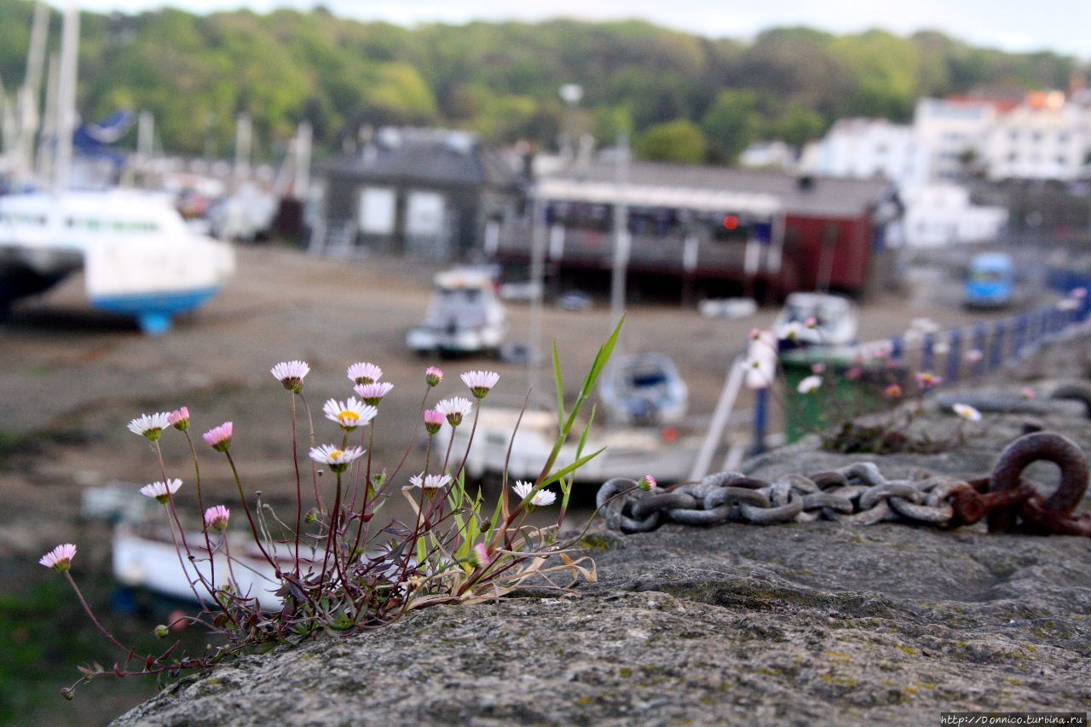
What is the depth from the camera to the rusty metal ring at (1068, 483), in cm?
310.4
